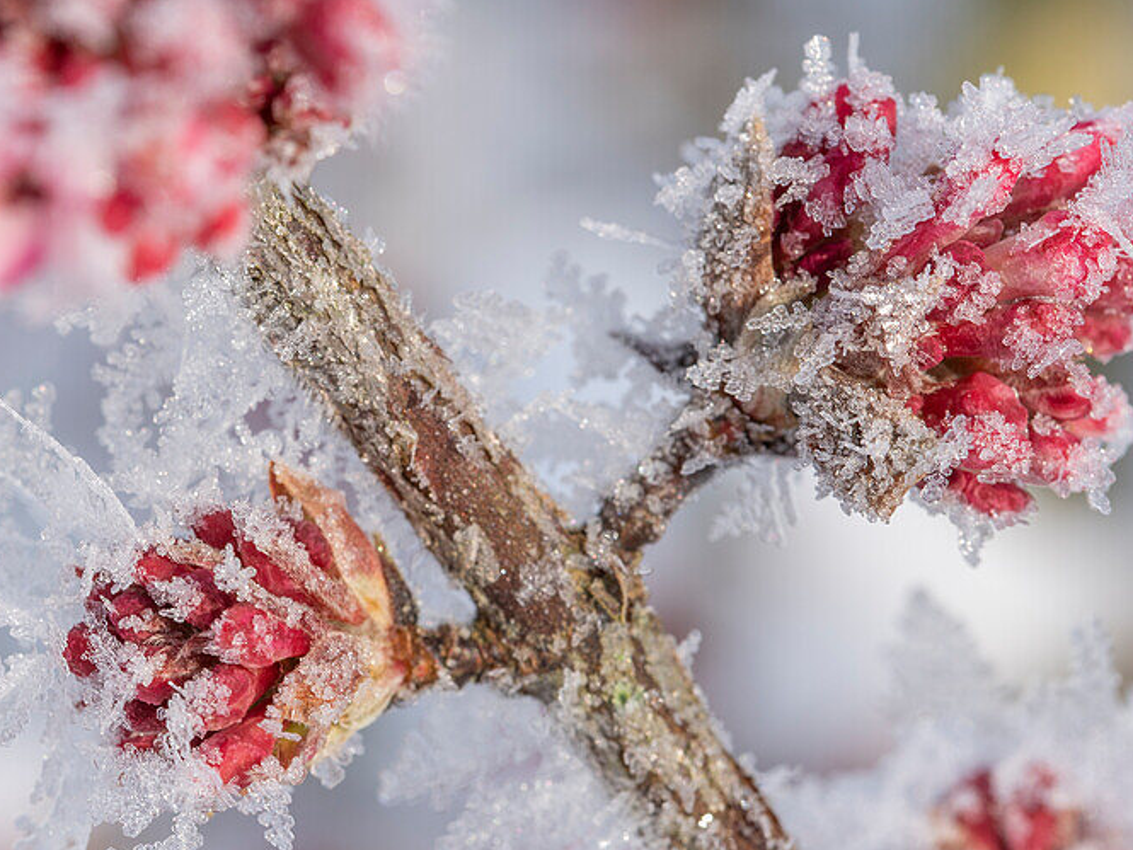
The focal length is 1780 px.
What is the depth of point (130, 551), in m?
0.060
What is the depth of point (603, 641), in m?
0.064
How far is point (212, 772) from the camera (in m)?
0.057
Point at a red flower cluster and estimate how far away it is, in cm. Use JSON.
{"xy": [990, 271], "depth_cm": 5.8}
